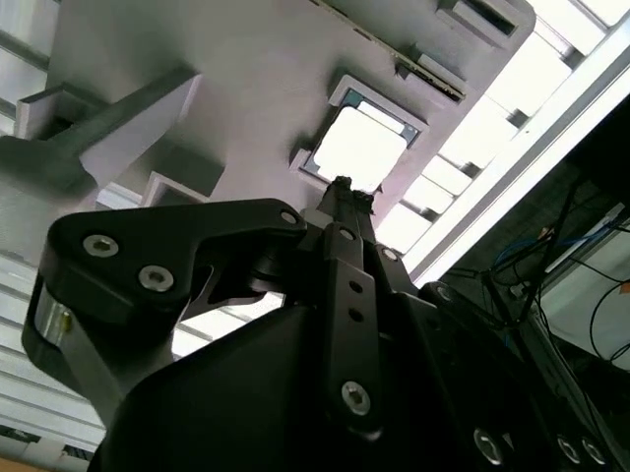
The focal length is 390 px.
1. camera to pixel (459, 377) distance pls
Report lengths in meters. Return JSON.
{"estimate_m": 0.080}
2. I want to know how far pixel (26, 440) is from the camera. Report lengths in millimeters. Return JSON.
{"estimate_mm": 785}
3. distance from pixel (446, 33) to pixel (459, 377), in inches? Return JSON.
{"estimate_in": 7.3}
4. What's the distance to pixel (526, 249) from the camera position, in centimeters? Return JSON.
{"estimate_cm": 117.1}
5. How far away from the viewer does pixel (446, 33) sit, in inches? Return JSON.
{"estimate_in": 7.9}
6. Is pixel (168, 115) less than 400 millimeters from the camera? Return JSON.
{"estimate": true}
